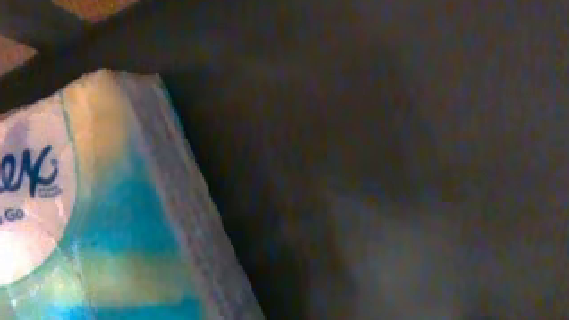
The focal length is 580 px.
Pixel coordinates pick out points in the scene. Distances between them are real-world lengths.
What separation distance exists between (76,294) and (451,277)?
62 mm

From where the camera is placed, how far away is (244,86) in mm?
106

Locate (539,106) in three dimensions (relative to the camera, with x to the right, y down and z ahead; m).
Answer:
(0.040, -0.008, 0.098)

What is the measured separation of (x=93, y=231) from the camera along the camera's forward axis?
8.3cm

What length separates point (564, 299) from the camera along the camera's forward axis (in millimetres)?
99

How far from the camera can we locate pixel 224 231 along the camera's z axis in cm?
10.8

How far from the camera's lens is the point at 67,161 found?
0.083 metres

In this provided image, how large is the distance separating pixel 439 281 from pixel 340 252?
0.056 feet

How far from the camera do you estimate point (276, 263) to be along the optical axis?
107 millimetres

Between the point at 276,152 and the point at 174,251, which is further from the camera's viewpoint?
the point at 276,152

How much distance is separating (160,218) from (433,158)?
48 millimetres

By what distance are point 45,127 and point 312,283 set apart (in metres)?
0.054

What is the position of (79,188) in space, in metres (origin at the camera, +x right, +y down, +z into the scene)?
(-0.030, 0.004, 0.083)

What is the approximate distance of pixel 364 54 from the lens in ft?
0.337

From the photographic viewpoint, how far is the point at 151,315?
3.25 inches

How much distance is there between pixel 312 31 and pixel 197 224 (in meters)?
0.039

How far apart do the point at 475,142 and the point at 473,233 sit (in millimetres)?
15

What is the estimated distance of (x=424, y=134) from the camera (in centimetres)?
10.2

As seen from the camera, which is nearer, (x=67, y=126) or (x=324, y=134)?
(x=67, y=126)

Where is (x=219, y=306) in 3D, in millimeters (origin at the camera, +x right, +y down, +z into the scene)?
(-10, 22, 85)
